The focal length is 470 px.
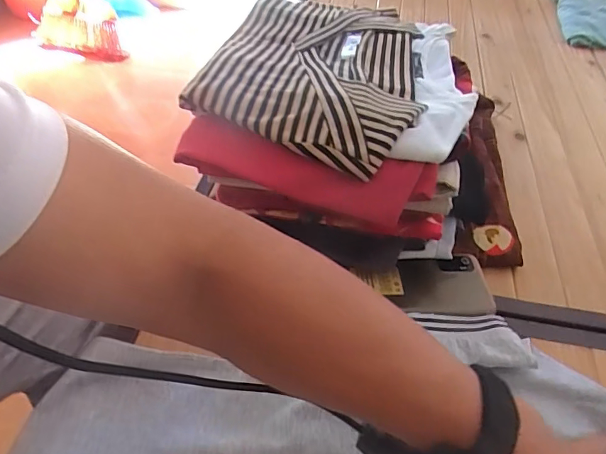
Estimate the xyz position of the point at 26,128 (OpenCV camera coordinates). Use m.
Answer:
(-0.113, -0.041, 0.195)

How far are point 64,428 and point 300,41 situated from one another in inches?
16.22

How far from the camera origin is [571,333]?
450 millimetres

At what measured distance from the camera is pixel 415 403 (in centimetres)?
25.7

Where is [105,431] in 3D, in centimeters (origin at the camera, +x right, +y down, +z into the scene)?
(-15.2, 15.8, 38.1)

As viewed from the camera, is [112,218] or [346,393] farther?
[346,393]

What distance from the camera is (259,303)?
24.7 centimetres

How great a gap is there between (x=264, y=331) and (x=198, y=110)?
0.23 metres

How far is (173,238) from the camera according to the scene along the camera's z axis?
23.3 cm

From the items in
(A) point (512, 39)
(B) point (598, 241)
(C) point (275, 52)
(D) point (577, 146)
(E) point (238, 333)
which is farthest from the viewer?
(A) point (512, 39)

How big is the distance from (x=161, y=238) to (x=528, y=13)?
41.51 inches

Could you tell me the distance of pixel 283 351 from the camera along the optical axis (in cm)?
25.8

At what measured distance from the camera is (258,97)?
400 millimetres

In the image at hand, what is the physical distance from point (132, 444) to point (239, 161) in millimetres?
234

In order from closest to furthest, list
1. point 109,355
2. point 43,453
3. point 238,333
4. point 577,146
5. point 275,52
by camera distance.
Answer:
point 238,333 < point 43,453 < point 109,355 < point 275,52 < point 577,146

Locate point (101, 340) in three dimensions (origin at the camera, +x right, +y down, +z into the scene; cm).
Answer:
(-16.8, 9.5, 40.7)

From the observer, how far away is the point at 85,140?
22.7 cm

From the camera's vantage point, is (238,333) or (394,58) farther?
(394,58)

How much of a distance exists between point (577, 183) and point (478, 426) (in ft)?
1.50

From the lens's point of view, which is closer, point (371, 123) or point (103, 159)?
point (103, 159)

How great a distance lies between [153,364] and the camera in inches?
16.12

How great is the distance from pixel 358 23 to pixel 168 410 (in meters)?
0.45

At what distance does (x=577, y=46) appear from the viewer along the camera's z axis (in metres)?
0.87
